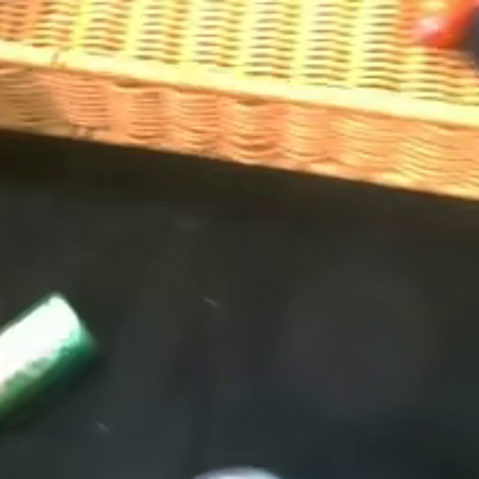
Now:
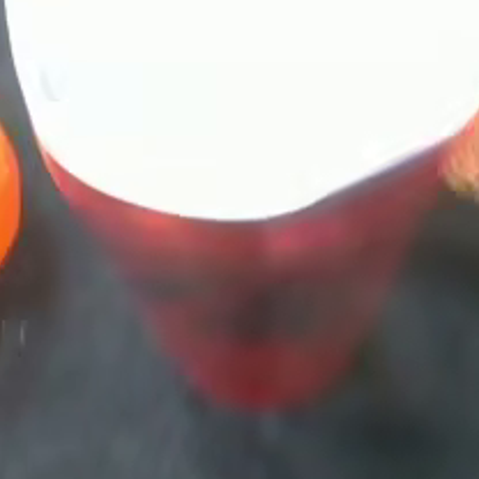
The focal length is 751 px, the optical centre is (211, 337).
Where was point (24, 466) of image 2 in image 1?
out of view
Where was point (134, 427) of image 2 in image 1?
out of view
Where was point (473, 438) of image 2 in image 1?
out of view
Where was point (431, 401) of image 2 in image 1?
out of view
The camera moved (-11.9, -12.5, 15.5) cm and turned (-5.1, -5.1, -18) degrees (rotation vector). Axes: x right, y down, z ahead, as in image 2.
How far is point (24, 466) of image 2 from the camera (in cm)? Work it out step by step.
In image 1: out of view, so can't triangulate
Depth ≈ 21.4 cm
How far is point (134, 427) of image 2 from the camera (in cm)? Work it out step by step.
In image 1: out of view, so can't triangulate
Depth ≈ 21.4 cm
